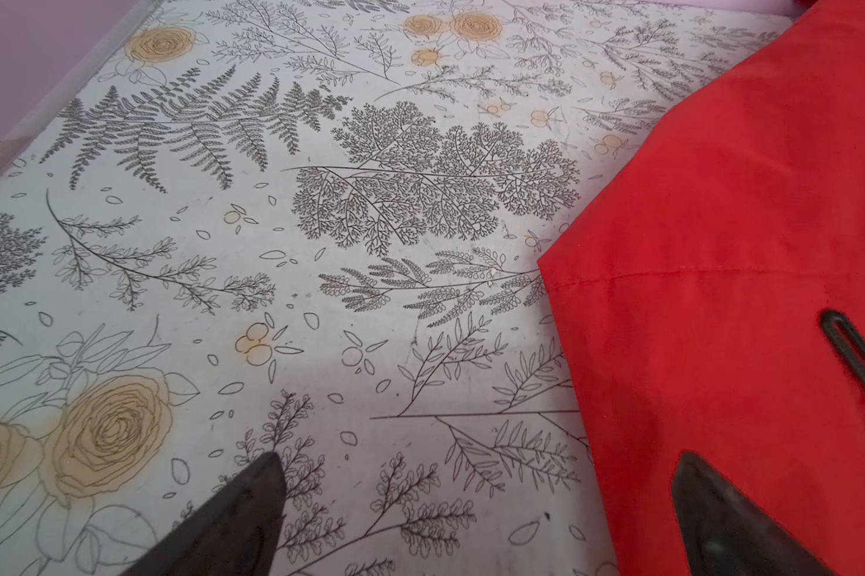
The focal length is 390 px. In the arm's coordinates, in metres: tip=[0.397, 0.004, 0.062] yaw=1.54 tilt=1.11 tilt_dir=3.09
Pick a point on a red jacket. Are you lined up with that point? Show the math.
Red jacket: at (849, 181)
Where the gripper would land, going straight down: (481, 489)
Offset right in the image: about 0.173 m
Offset up in the image: about 0.114 m
Image right, in the arm's axes = (cos(yaw), sin(yaw)) = (cos(1.54), sin(1.54)) = (0.031, 1.000)
Image up, in the arm's axes = (-sin(yaw), cos(yaw)) = (-1.000, 0.031)
Move = offset right * image right + offset up * image up = 0.173 * (0.031, 1.000) + 0.114 * (-1.000, 0.031) = (-0.109, 0.177) m
Target = tip + move = (0.397, 0.004) + (-0.109, 0.177) = (0.288, 0.181) m
Distance to move = sqrt((-0.109)^2 + 0.177^2) = 0.208 m
Lined up (within 0.02 m)? 0.208 >= 0.02, so no
